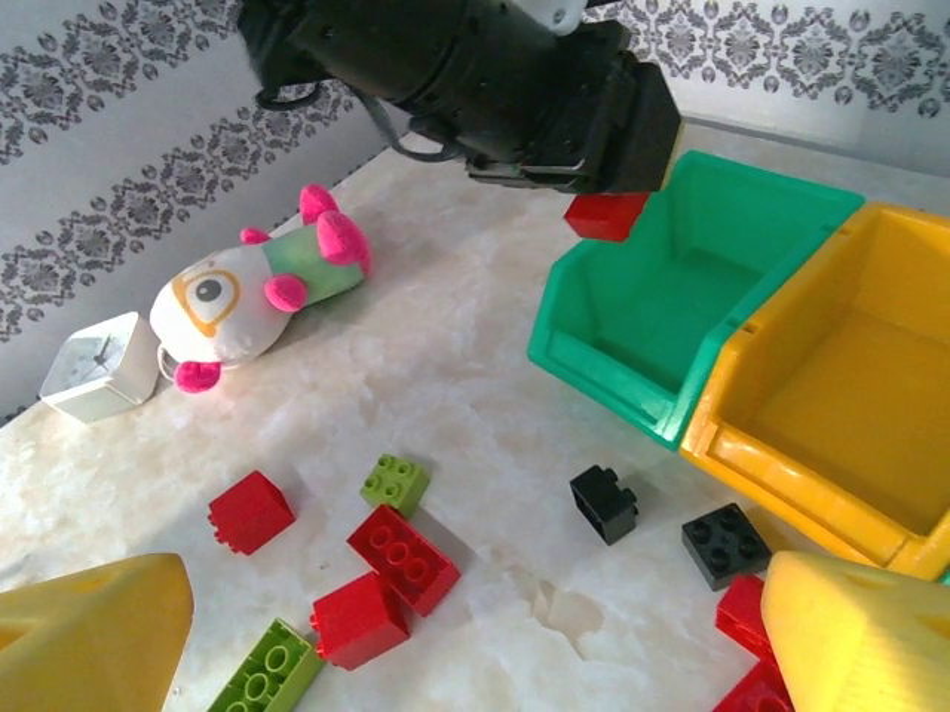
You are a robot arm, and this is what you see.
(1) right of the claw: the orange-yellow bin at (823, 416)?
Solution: Yep
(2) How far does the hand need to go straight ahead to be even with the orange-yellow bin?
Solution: Close to 8.7 in.
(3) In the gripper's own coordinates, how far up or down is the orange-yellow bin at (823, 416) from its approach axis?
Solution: Shift 4.0 in down.
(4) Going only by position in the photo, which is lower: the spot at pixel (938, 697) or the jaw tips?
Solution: In the photo, the spot at pixel (938, 697) appears lower than the jaw tips.
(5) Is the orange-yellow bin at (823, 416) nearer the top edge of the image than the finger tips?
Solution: Yep.
